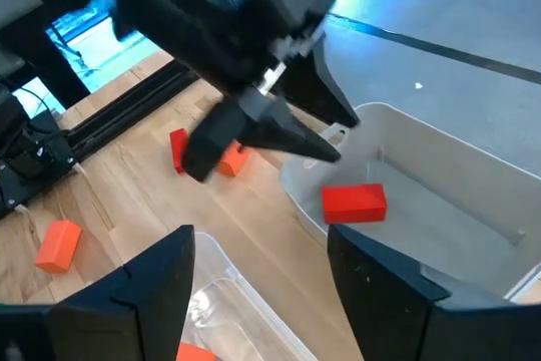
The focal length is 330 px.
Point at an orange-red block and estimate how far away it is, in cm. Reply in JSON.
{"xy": [354, 204], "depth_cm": 32.4}
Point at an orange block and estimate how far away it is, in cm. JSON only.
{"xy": [53, 261], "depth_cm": 39.5}
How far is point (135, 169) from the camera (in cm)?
49.7
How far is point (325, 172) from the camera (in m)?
0.362
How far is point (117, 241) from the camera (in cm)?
42.2
